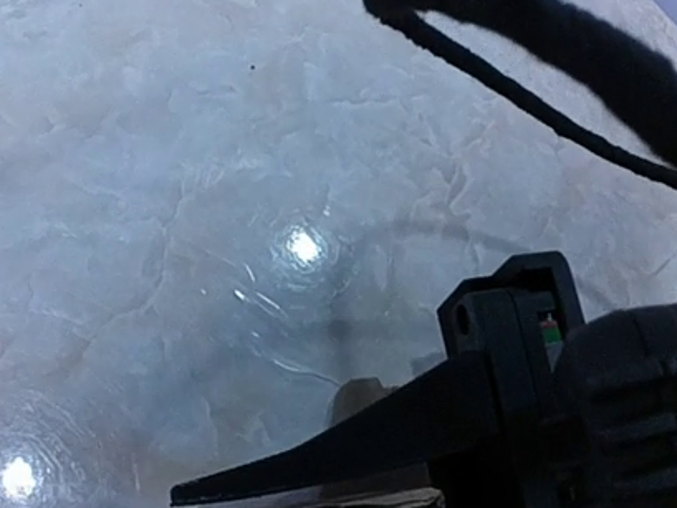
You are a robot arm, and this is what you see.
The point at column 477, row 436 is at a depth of 11.6 cm.
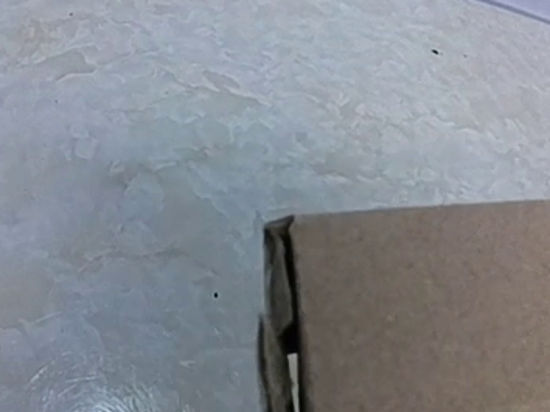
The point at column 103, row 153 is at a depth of 33.2 cm.
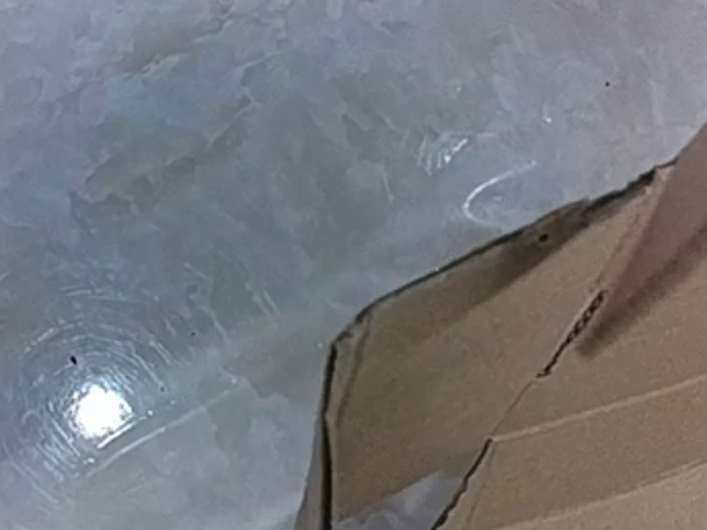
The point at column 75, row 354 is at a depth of 24.0 cm.
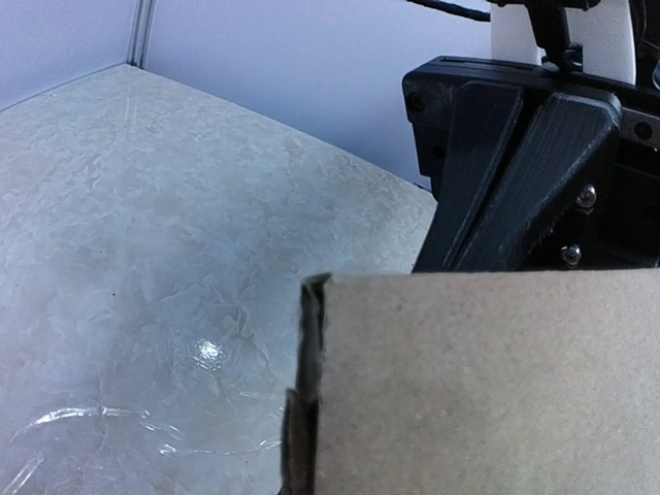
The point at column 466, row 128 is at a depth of 8.2 cm.
